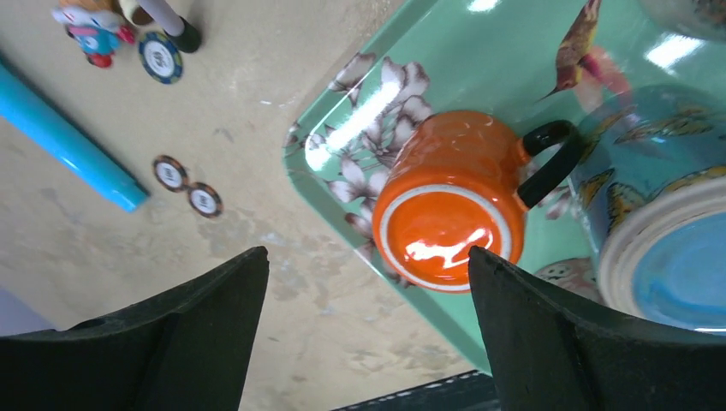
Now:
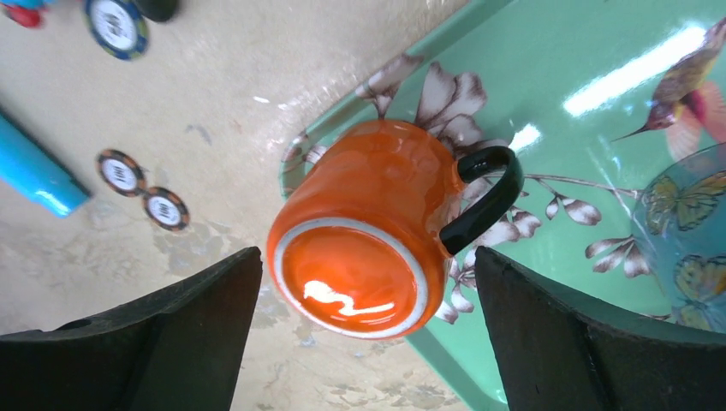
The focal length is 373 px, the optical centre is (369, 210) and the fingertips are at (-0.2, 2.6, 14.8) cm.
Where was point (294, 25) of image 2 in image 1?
[282, 43]
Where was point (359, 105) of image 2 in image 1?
[334, 97]
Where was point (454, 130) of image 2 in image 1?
[410, 109]
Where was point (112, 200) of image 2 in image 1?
[165, 197]
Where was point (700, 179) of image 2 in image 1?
[597, 124]
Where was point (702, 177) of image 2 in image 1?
[598, 122]
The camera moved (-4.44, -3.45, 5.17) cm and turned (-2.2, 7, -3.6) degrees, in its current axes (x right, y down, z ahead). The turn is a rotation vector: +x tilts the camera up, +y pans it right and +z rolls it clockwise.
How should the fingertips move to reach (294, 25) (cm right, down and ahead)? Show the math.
Same point in image 1: (282, 43)
Lens distortion: small
Without the rotation = (282, 43) rotated by (2.2, -7, 3.6) degrees = (242, 12)
Disparity in x = 242 - 294 = -52 px
Pixels from centre = 242 - 369 = -127 px
Depth = (focal length · move right - pixels from centre · move ahead) / disparity = (373 · (-4.44) - (-127) · 5.17) / (-52) = (-1656.12 - (-656.59)) / (-52) = -999.53 / (-52) = 19.2 cm
Right of the camera = (x - centre x) · depth / focal length = (294 - 369) · 19.2 / 373 = -3.9 cm
Down from the camera = (y - centre y) · depth / focal length = (25 - 210) · 19.2 / 373 = -9.5 cm
From the fingertips = (right, down, depth) - fingertips = (-3.9, -9.5, 19.2) - (-0.2, 2.6, 14.8) = (-3.7, -12.1, 4.4) cm
Between the fingers? no
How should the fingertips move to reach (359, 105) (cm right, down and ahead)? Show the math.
Same point in image 1: (334, 97)
Lens distortion: small
Without the rotation = (334, 97) rotated by (2.2, -7, 3.6) degrees = (294, 75)
Disparity in x = 294 - 359 = -65 px
Pixels from centre = 294 - 369 = -75 px
Depth = (focal length · move right - pixels from centre · move ahead) / disparity = (373 · (-4.44) - (-75) · 5.17) / (-65) = (-1656.12 - (-387.75)) / (-65) = -1268.37 / (-65) = 19.5 cm
Right of the camera = (x - centre x) · depth / focal length = (359 - 369) · 19.5 / 373 = -0.5 cm
Down from the camera = (y - centre y) · depth / focal length = (105 - 210) · 19.5 / 373 = -5.5 cm
From the fingertips = (right, down, depth) - fingertips = (-0.5, -5.5, 19.5) - (-0.2, 2.6, 14.8) = (-0.3, -8.1, 4.7) cm
Between the fingers? no
